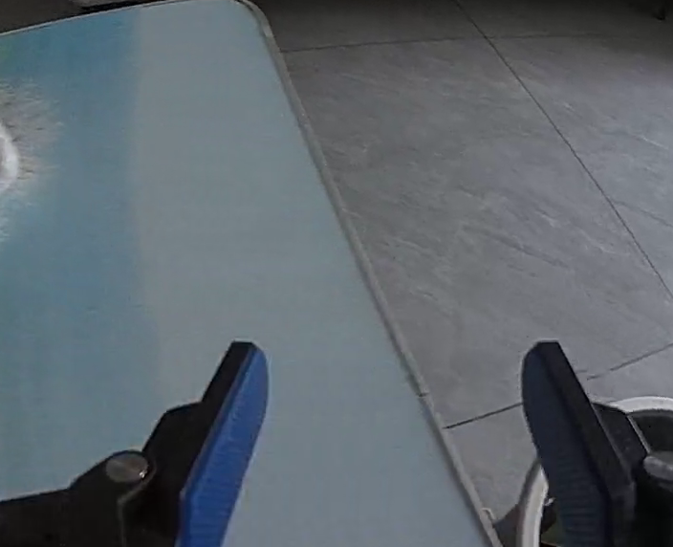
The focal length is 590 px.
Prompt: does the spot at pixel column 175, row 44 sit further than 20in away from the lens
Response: no

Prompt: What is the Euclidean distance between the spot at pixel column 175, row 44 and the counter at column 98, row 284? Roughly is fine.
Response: 7in

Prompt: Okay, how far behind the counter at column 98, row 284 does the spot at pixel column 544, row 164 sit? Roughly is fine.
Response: 29in

